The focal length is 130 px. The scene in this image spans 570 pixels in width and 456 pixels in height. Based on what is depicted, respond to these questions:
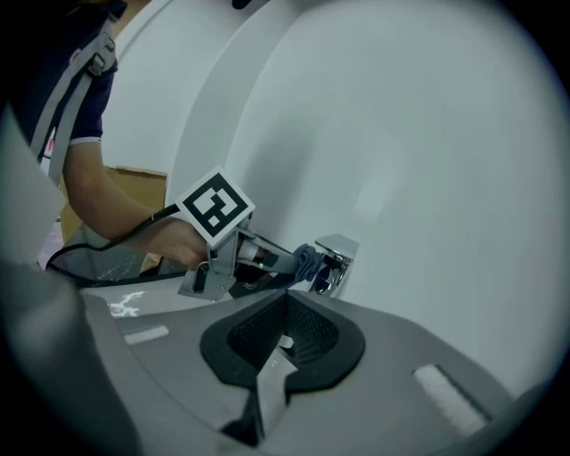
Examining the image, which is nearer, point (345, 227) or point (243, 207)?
point (243, 207)

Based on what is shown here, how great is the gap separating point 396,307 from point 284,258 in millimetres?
213

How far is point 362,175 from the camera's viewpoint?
216 mm

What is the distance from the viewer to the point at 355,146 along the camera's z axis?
0.22 m

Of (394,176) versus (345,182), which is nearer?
(394,176)

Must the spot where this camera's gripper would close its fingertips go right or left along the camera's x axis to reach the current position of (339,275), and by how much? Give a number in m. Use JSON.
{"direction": "right", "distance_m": 0.081}

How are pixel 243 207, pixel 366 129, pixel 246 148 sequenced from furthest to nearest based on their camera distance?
1. pixel 246 148
2. pixel 366 129
3. pixel 243 207

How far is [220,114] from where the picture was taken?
1.318 feet

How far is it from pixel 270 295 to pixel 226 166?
0.56m

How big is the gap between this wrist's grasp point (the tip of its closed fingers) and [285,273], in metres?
0.11

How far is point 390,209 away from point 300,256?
16.8 cm

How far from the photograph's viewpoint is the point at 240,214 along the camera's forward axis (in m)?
0.13

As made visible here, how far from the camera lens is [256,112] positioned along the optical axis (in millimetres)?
408

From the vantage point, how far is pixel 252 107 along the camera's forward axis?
0.42 metres

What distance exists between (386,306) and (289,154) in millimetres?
388

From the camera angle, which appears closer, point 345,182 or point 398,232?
point 398,232

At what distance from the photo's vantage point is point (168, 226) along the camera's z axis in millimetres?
149

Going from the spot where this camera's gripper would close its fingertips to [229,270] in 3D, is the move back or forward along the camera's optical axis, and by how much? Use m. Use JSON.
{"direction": "forward", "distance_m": 0.037}

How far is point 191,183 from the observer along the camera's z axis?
44.0 centimetres

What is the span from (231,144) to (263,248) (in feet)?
1.73

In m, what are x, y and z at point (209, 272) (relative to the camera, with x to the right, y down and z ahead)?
(-0.091, 0.057, 0.143)

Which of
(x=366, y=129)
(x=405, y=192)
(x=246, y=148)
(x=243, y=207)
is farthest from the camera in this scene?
(x=246, y=148)

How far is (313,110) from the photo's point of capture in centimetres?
27.2

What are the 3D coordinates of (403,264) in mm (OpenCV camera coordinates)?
(190, 63, 172)

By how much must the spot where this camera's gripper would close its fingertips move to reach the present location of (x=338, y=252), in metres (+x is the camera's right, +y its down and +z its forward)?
(0.075, -0.018, 0.059)

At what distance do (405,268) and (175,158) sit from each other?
2.252ft

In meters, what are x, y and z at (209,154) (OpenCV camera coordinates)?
(-0.297, -0.274, 0.446)
